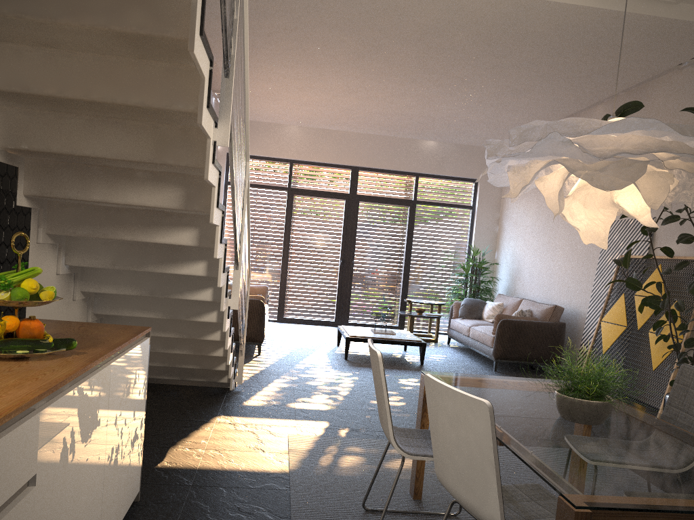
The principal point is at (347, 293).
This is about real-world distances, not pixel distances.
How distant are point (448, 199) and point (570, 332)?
393cm

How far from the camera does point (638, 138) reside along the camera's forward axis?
221cm

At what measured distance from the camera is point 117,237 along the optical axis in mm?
3103

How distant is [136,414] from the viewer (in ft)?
9.21

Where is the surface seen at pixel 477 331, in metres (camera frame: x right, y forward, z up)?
(1.84, 8.44, -0.54)

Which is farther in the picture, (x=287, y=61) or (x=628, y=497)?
(x=287, y=61)

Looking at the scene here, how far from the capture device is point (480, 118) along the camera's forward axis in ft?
27.9

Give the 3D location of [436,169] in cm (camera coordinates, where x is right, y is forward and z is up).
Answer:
(160, 1081, 222)

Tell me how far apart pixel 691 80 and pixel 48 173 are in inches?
236

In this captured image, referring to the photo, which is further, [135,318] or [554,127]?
[135,318]

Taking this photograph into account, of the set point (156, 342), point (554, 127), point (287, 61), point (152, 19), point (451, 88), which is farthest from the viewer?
point (451, 88)

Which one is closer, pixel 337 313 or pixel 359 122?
pixel 359 122

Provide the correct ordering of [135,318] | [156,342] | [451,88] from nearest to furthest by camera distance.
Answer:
[135,318] < [156,342] < [451,88]

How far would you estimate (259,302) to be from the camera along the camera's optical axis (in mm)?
7312

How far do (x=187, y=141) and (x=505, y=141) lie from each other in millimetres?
1312

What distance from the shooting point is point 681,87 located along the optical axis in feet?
20.1

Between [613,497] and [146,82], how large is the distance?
2.09 m

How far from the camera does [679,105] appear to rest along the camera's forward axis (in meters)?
6.14

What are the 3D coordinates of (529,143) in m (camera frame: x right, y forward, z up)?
(0.70, 2.31, 0.58)

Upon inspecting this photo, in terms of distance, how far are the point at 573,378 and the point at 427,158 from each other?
8.74 meters

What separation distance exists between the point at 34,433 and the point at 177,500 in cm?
163

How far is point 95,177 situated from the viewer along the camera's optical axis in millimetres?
2788

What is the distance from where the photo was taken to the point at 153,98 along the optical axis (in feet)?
7.32
